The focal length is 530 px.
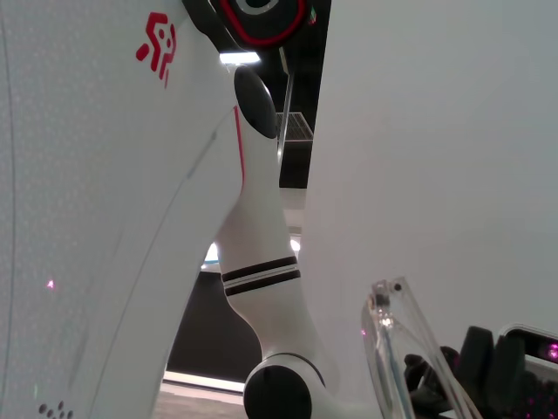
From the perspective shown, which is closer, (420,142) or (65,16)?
(65,16)

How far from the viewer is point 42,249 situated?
0.17 meters

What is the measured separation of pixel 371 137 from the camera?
704mm

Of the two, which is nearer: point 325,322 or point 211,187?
point 211,187

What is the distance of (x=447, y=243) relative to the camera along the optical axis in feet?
2.19

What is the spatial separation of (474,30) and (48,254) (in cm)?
63.4

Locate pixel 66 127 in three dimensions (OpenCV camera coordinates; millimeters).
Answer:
(-71, -27, 173)

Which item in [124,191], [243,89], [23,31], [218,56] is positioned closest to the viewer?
[23,31]

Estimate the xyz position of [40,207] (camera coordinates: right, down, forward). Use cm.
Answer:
(-7.8, -0.1, 17.0)

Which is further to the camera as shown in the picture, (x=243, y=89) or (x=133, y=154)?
(x=243, y=89)

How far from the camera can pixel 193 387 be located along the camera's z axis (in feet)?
11.90

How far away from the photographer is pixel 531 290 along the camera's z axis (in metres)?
0.63

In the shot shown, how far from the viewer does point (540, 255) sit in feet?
2.08

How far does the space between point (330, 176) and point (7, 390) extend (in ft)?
1.90

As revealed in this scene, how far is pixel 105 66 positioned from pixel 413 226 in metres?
0.55

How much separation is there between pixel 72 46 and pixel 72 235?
63 mm

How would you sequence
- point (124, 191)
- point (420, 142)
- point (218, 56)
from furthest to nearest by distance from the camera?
point (420, 142), point (218, 56), point (124, 191)

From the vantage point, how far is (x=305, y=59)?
2.03 metres

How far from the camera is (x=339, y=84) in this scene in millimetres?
721

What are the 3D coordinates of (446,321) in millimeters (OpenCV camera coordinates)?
(201, 137, 658)

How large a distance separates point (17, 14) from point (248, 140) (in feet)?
0.69

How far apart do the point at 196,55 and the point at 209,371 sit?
354.6cm

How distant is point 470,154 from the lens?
2.176ft
